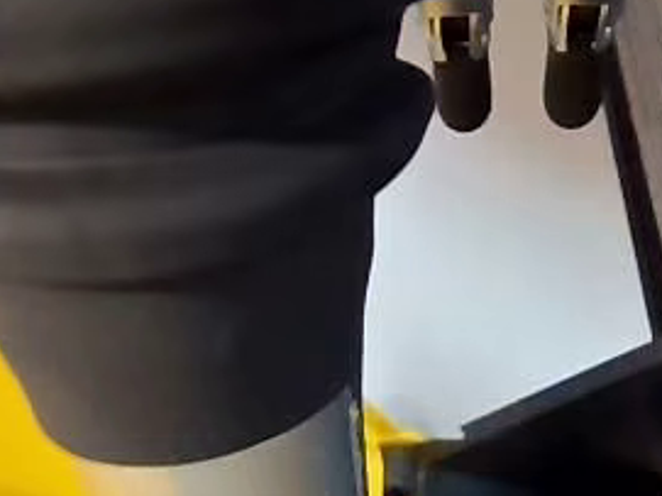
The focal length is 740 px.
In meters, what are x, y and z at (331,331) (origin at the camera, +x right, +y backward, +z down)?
(0.000, -0.066, 0.007)

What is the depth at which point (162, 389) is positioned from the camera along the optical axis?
0.207 ft

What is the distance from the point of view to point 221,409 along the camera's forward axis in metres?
0.065

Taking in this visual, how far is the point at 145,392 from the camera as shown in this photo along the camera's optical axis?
63 mm

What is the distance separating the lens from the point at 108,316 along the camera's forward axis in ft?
0.194

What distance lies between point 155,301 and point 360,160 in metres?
0.019

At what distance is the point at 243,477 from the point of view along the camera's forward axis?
0.069 meters

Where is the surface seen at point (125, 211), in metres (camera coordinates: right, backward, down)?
(-0.014, -0.054, -0.002)

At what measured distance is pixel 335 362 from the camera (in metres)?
0.069

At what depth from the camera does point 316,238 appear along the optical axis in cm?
5.9

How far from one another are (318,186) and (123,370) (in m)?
0.022

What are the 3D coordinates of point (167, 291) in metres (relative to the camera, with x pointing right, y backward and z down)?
(-0.012, -0.058, 0.003)

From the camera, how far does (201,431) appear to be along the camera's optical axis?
66mm

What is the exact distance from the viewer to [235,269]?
5.8 centimetres
